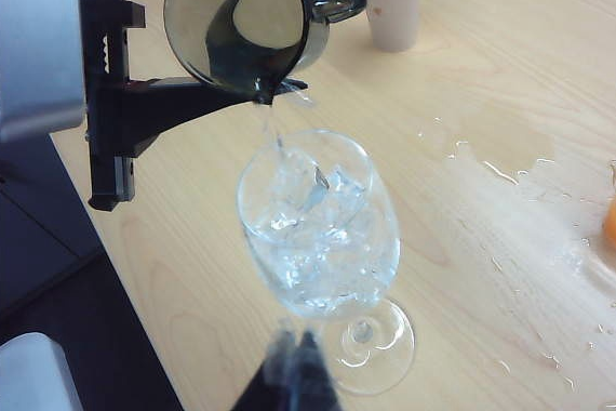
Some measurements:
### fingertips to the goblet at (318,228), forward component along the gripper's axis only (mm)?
124 mm

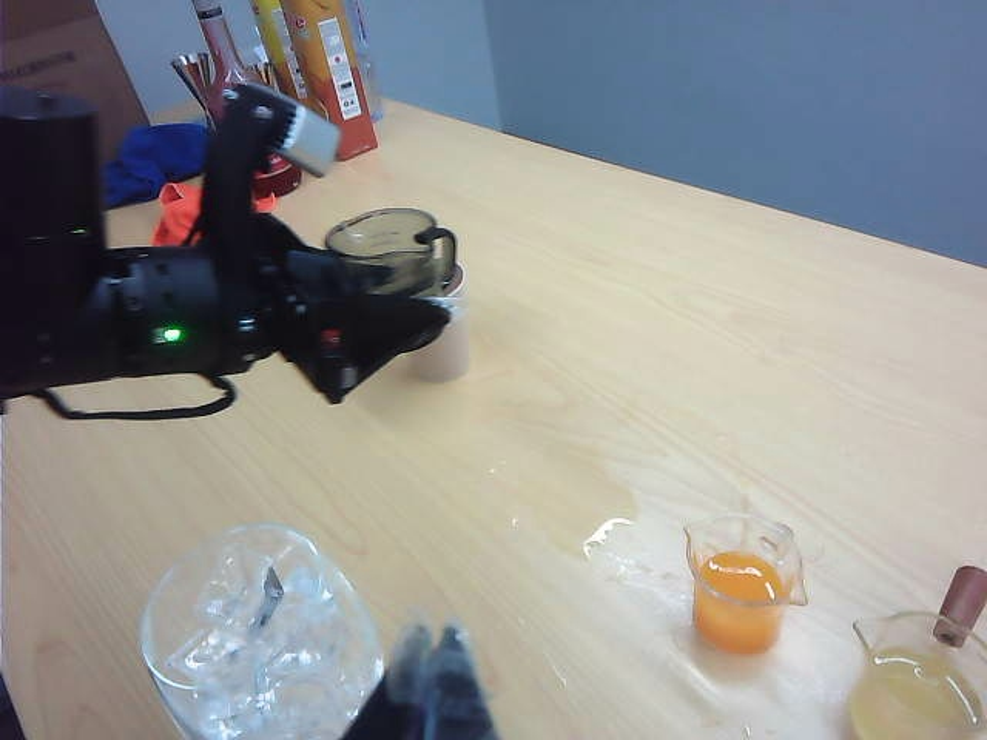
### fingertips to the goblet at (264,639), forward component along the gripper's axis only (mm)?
109 mm

